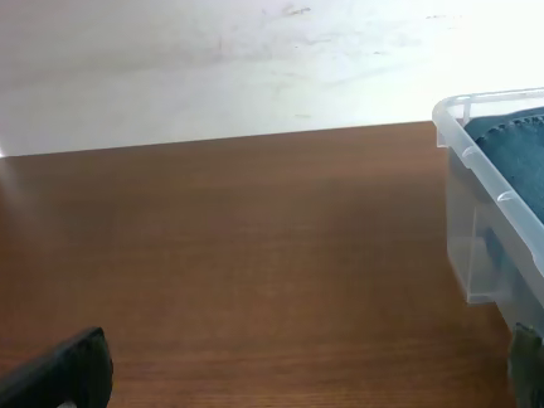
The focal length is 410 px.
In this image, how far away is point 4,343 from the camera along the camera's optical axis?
14.13 inches

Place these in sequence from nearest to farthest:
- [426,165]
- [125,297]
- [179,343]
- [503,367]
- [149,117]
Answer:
[503,367], [179,343], [125,297], [426,165], [149,117]

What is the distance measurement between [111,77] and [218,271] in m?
0.388

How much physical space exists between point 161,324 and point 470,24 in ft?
1.684

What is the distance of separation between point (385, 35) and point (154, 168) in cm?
36.9

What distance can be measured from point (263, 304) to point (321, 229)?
10.7 cm

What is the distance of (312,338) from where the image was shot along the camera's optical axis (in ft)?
1.005

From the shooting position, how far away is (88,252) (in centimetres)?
44.9

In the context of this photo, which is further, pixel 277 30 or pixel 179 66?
pixel 179 66

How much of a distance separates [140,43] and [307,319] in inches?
18.27

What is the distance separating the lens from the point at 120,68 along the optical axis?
61.3cm

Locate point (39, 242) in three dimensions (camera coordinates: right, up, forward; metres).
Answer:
(-0.258, -0.043, 0.482)

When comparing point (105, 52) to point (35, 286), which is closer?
point (35, 286)

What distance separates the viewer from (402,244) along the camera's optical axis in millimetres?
374

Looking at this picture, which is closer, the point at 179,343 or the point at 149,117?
the point at 179,343

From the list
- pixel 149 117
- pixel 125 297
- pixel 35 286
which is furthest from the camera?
pixel 149 117

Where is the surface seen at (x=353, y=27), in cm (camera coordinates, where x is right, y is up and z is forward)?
(10.9, 23.7, 53.6)

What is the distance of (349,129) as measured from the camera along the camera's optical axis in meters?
0.607

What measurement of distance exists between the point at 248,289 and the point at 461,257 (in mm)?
180

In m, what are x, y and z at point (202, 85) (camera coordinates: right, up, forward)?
(-0.101, 0.174, 0.609)

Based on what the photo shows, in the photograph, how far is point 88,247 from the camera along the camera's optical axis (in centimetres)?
45.8

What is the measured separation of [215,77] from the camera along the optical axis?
601 millimetres

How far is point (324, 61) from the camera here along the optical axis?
0.565 m
